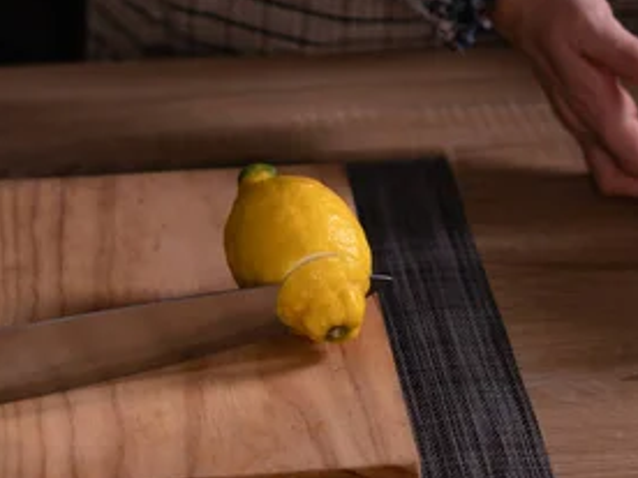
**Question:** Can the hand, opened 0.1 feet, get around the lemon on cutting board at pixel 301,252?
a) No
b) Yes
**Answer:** a

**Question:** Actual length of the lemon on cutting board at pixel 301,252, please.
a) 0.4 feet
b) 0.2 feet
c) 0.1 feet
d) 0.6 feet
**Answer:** a

